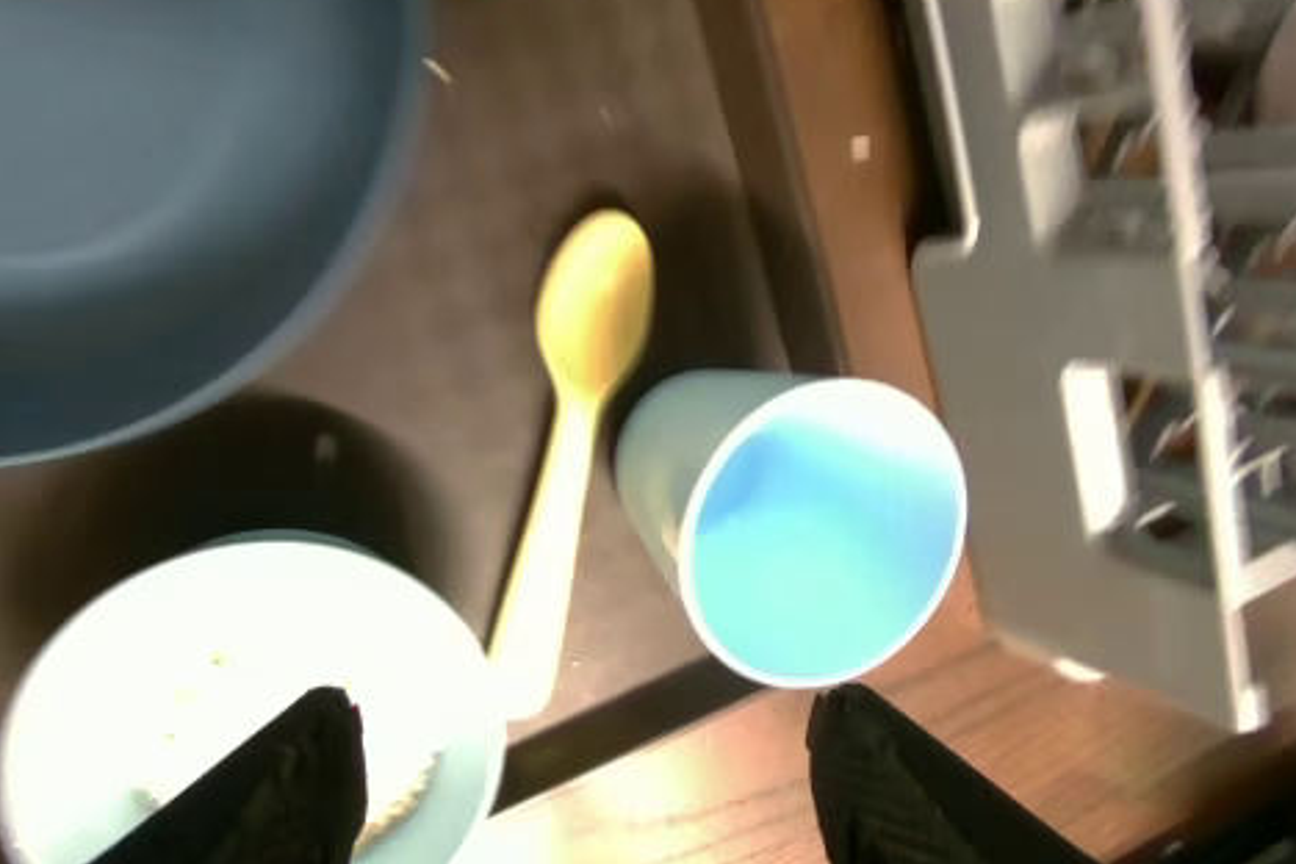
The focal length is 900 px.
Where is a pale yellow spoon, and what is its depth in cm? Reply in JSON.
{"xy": [594, 306], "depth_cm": 26.2}
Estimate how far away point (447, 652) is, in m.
0.241
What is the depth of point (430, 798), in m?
0.259
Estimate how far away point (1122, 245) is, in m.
0.227
